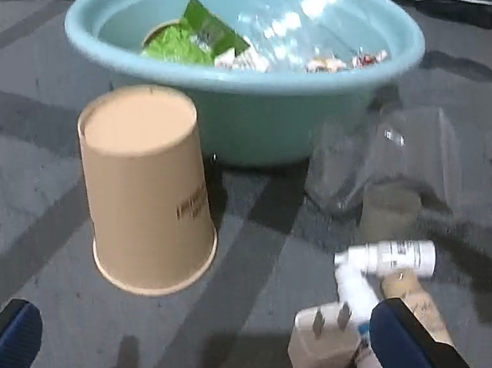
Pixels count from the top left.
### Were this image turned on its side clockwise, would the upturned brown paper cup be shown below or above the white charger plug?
above

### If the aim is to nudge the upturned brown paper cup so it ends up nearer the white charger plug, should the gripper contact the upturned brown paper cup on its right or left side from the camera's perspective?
left

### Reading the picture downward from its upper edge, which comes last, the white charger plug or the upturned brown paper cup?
the white charger plug

